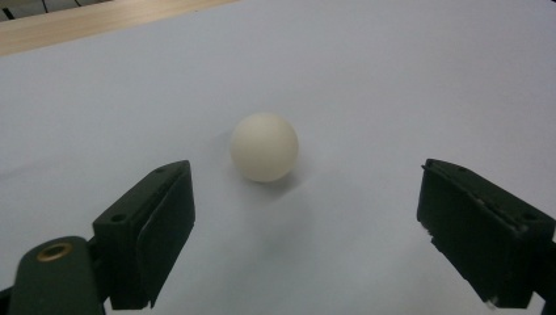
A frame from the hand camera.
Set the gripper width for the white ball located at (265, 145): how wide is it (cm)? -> 3.7 centimetres
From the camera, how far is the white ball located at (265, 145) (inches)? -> 6.0 inches
